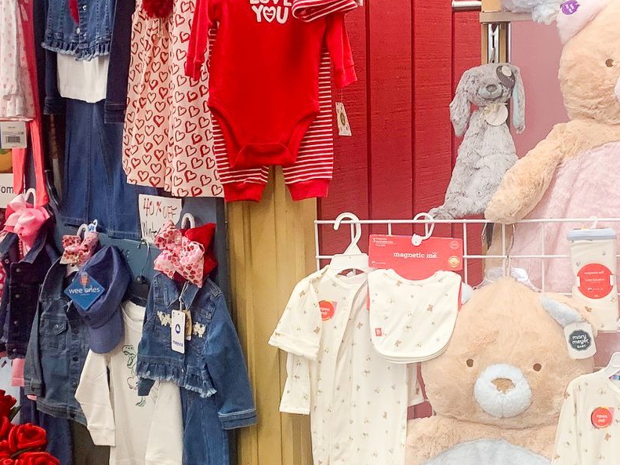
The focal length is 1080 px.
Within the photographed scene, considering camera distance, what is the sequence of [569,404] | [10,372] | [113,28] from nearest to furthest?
1. [569,404]
2. [113,28]
3. [10,372]

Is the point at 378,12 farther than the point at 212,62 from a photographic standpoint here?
Yes

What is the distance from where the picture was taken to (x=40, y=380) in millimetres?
2516

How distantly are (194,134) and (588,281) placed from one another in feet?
2.53

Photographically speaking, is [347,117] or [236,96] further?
[347,117]

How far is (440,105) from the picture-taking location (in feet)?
8.96

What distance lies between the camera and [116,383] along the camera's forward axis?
2354 mm

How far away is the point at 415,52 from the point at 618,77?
738 mm

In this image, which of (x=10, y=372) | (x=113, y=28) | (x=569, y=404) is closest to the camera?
(x=569, y=404)

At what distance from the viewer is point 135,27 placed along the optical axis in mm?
2180

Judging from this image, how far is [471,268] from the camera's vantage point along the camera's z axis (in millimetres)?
2645

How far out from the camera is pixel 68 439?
102 inches

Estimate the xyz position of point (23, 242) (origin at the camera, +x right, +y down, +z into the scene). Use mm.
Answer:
(-668, 25, 2564)

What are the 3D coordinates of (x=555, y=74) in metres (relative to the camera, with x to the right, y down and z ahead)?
(0.57, -0.36, 2.48)

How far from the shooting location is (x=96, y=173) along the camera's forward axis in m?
2.42

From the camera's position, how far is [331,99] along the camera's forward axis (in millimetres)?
2104

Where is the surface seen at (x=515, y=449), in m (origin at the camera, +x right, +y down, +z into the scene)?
(0.37, 0.39, 1.92)

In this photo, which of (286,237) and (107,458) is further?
(107,458)

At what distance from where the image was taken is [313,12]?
198 centimetres

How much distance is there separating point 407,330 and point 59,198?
3.34 feet

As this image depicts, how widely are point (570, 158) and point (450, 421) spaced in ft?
1.76

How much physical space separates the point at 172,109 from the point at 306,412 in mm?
624

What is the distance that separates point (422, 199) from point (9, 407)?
1.09m
